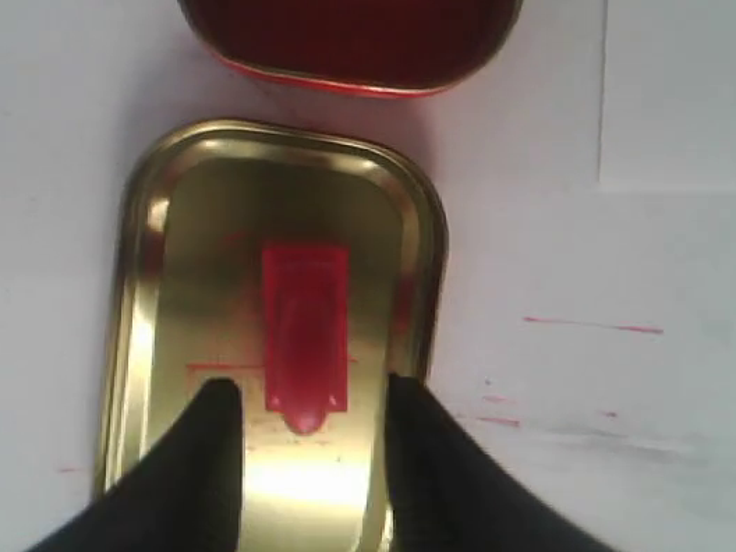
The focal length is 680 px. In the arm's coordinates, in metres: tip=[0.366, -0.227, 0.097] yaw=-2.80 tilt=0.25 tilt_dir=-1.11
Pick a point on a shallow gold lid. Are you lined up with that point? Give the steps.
Shallow gold lid: pixel (188, 236)
Spot straight below the gripper: (315, 380)
Error right in the image ≈ -0.034 m
Error up in the image ≈ 0.026 m
Image right, in the arm's axes = (cos(yaw), sin(yaw)) = (cos(-2.80), sin(-2.80)) = (-0.942, -0.335)
Image up, in the arm's axes = (-sin(yaw), cos(yaw)) = (0.335, -0.942)
Move = error right × image right + error up × image up = -0.034 × (-0.942, -0.335) + 0.026 × (0.335, -0.942) = (0.041, -0.013) m
New position = tip + move = (0.366, -0.227) + (0.041, -0.013) = (0.407, -0.240) m
Length of the move = √(0.041² + (-0.013)²) = 0.043 m
Lined up (within 0.02 m)? 0.043 ≥ 0.02, so no
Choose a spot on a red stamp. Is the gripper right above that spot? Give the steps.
Red stamp: pixel (307, 336)
Spot straight below the gripper: (315, 380)
Error right in the image ≈ -0.001 m
Error up in the image ≈ 0.008 m
Image right, in the arm's axes = (cos(yaw), sin(yaw)) = (cos(-2.80), sin(-2.80)) = (-0.942, -0.335)
Image up, in the arm's axes = (-sin(yaw), cos(yaw)) = (0.335, -0.942)
Move = error right × image right + error up × image up = -0.001 × (-0.942, -0.335) + 0.008 × (0.335, -0.942) = (0.004, -0.007) m
New position = tip + move = (0.366, -0.227) + (0.004, -0.007) = (0.370, -0.234) m
Length of the move = √(0.004² + (-0.007)²) = 0.008 m
Lined up (within 0.02 m)? 0.008 < 0.02, so yes
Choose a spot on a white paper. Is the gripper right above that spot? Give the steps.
White paper: pixel (676, 66)
Spot straight below the gripper: (315, 380)
Error right in the image ≈ 0.096 m
Error up in the image ≈ 0.072 m
Image right, in the arm's axes = (cos(yaw), sin(yaw)) = (cos(-2.80), sin(-2.80)) = (-0.942, -0.335)
Image up, in the arm's axes = (-sin(yaw), cos(yaw)) = (0.335, -0.942)
Move = error right × image right + error up × image up = 0.096 × (-0.942, -0.335) + 0.072 × (0.335, -0.942) = (-0.066, -0.100) m
New position = tip + move = (0.366, -0.227) + (-0.066, -0.100) = (0.300, -0.327) m
Length of the move = √((-0.066)² + (-0.100)²) = 0.120 m
Lined up (within 0.02 m)? 0.120 ≥ 0.02, so no
